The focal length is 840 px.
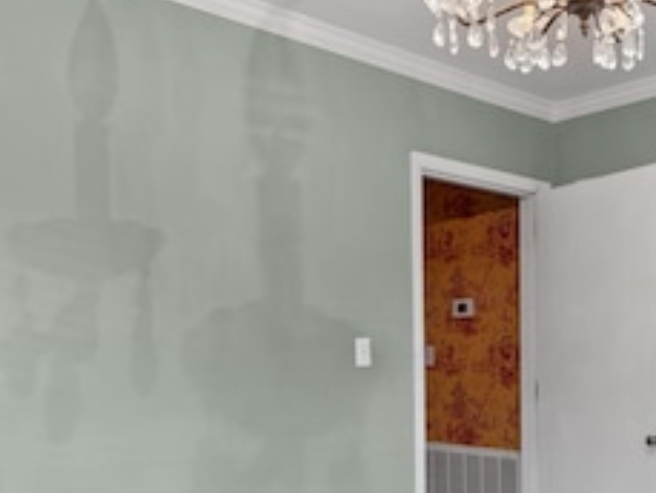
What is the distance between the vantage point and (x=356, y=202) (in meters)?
3.56

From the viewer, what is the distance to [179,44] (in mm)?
3176

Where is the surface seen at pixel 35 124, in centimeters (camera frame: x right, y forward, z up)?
(-89, 285, 36)

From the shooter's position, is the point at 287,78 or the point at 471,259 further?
the point at 471,259

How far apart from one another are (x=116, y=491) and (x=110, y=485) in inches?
1.1

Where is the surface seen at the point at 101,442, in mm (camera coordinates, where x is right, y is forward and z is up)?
(-722, 2814, -648)

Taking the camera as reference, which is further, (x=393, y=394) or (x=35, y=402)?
(x=393, y=394)

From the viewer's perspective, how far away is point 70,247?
285 cm

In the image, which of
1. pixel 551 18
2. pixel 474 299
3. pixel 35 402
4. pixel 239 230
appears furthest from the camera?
pixel 474 299

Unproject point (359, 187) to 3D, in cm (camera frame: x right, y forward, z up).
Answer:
(15, 358, 23)

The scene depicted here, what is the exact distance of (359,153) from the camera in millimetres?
3601

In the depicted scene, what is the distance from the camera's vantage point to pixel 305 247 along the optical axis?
11.1 ft

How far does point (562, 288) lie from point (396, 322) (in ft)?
3.12

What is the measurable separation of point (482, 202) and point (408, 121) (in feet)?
4.25

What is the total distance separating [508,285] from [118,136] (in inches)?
95.3

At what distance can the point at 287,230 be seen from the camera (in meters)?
3.34

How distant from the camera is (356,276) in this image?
3518 mm

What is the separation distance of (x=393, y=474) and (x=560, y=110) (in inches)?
83.7

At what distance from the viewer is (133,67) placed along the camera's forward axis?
3062 millimetres

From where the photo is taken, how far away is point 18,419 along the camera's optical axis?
268 centimetres

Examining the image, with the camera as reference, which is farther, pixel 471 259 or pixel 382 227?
pixel 471 259

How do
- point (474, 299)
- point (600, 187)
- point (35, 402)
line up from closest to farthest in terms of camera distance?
point (35, 402) → point (600, 187) → point (474, 299)

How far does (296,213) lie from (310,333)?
47 centimetres
